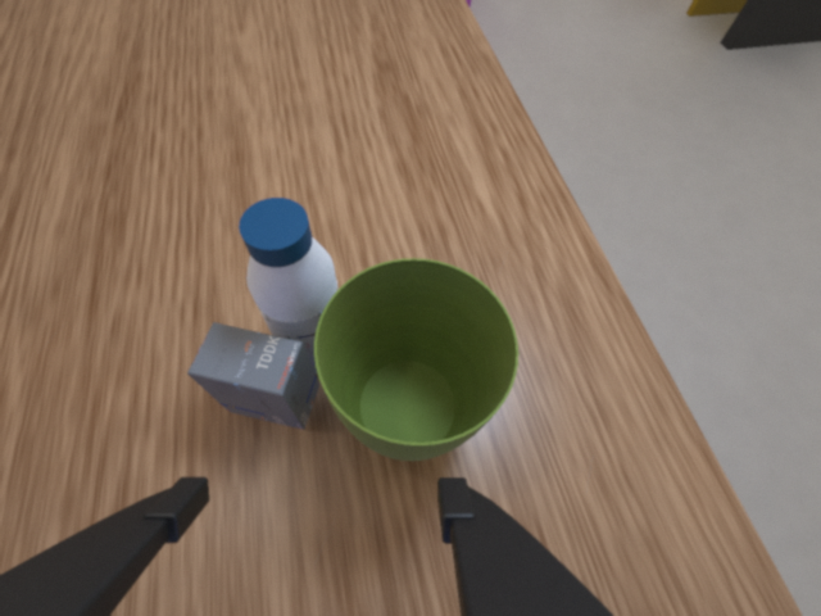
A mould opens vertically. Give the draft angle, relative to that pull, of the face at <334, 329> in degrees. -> around 3 degrees
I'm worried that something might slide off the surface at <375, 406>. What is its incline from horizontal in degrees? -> around 0 degrees
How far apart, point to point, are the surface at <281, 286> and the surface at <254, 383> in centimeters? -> around 5.1cm
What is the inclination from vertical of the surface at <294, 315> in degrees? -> around 1 degree
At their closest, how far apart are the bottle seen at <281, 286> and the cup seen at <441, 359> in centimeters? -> around 1.0cm
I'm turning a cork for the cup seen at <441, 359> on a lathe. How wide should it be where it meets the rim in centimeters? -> around 9.0cm
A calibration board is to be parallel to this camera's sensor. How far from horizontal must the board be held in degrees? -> around 30 degrees
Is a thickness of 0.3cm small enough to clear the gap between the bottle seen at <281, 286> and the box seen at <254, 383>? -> yes
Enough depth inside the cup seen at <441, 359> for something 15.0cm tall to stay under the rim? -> no
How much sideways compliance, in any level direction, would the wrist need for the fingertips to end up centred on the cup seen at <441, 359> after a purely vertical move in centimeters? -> around 7.5cm
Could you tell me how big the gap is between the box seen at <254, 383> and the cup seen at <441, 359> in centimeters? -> around 1.5cm
